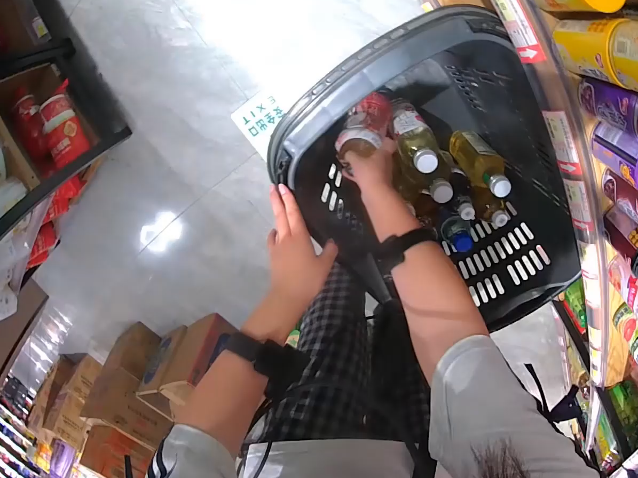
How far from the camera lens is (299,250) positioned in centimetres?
38.1

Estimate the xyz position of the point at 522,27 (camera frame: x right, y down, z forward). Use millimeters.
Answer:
(207, -226, 244)

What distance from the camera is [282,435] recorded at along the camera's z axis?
39.4 centimetres

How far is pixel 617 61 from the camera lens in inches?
5.77

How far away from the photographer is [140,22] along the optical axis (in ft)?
2.119

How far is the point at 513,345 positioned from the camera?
4.252 feet

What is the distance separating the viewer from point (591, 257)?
0.391 meters

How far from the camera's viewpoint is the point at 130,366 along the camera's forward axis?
3.855 ft

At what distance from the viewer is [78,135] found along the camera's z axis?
2.229ft

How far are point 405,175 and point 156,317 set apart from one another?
125.2 cm

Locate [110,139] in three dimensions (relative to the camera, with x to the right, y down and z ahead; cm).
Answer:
(-61.7, -27.8, 78.6)

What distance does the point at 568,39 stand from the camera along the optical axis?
0.663 feet

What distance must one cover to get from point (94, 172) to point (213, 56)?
53.6 centimetres

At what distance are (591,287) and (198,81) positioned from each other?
99.6cm

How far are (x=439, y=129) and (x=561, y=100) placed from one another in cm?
49.2

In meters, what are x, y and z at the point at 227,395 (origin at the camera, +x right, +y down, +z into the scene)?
(-0.089, 0.145, 0.274)
